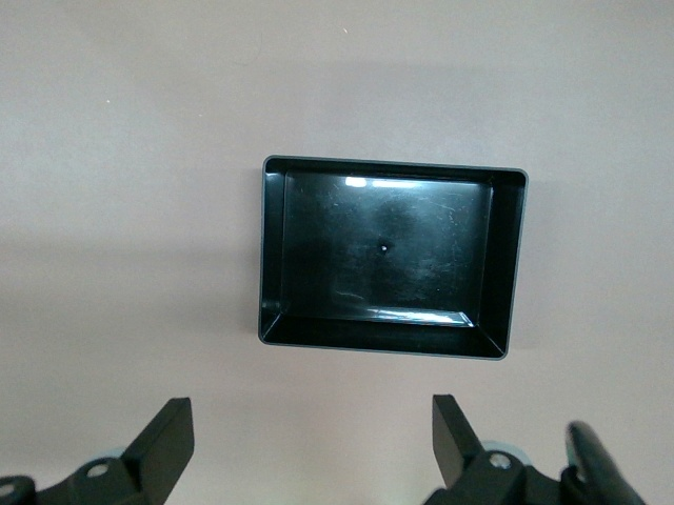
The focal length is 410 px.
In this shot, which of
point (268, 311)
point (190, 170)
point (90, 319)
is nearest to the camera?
point (268, 311)

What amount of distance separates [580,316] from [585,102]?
309 mm

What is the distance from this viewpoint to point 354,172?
1.926 feet

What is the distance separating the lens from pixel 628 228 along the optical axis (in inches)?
23.04

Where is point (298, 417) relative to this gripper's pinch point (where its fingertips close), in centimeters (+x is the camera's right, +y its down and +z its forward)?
(-5.6, 20.4, 49.3)

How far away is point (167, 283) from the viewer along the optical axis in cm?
63.7

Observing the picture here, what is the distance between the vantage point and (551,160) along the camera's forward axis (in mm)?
578

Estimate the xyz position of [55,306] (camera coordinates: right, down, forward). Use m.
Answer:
(-0.459, 0.085, 0.652)

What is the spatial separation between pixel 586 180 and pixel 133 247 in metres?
0.683

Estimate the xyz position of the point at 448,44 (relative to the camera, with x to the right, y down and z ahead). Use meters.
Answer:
(0.151, -0.292, 0.564)

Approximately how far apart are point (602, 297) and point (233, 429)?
613mm

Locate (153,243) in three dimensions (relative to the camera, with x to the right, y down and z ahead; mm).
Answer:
(-289, -16, 629)

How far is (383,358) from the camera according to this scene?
63.6 centimetres

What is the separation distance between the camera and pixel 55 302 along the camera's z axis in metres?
0.651

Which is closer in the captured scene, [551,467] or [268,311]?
[268,311]

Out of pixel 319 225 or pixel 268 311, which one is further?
pixel 319 225

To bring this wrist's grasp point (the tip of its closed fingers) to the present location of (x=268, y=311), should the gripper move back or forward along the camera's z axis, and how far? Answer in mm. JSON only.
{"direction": "forward", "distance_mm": 404}

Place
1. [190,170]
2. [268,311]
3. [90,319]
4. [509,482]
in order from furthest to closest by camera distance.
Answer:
[90,319] → [190,170] → [268,311] → [509,482]

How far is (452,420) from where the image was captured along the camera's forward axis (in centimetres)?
12.8

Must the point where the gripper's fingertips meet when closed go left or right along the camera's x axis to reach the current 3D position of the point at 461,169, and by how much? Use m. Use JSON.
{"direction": "right", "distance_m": 0.160}

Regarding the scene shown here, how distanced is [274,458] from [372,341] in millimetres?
289

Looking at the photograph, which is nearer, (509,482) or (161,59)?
(509,482)

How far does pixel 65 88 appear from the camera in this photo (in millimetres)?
602

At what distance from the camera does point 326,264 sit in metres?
0.620

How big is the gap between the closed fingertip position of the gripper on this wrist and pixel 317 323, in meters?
0.450

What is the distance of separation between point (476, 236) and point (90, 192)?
23.24 inches

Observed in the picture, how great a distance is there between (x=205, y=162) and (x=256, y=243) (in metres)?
0.142
